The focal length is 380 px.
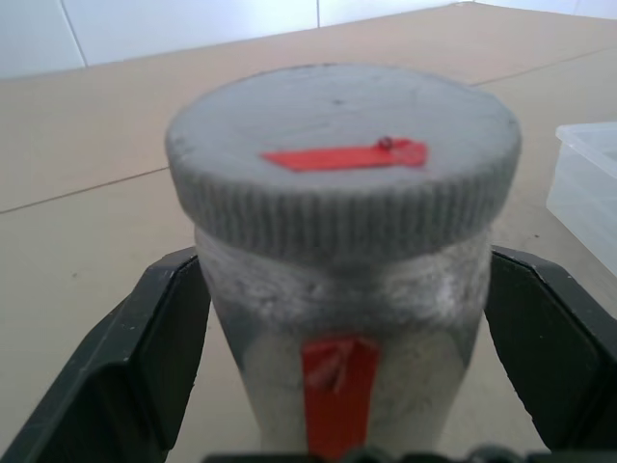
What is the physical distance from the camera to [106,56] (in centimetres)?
50.9

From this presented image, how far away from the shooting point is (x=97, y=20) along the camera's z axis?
0.48 m

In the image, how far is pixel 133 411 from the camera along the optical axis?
0.06 metres

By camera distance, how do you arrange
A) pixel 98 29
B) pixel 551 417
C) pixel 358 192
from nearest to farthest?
pixel 358 192, pixel 551 417, pixel 98 29

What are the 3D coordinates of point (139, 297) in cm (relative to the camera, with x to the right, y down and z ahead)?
(-3.0, 1.1, 6.6)

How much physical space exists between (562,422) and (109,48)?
60.6 cm

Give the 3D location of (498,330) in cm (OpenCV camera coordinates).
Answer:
(4.2, 2.2, 8.3)

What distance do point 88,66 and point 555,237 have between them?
0.57 m

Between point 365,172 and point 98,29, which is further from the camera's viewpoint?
point 98,29

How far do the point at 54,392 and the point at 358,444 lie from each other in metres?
0.05

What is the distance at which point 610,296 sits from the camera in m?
0.15

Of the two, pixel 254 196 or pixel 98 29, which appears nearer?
pixel 254 196

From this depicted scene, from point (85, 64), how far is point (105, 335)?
0.57 metres

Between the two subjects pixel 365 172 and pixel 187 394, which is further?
pixel 187 394

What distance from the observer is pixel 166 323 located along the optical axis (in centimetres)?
6.5

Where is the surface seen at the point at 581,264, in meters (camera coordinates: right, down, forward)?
(0.123, 0.014, 0.168)

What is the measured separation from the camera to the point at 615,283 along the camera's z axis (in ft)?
0.52

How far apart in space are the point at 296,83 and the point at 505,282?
0.06 m

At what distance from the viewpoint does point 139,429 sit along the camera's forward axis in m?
0.06

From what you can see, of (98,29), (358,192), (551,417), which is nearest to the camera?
(358,192)

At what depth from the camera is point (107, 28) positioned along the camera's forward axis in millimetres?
489

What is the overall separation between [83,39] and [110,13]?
48 mm

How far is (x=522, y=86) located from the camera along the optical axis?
34.2cm
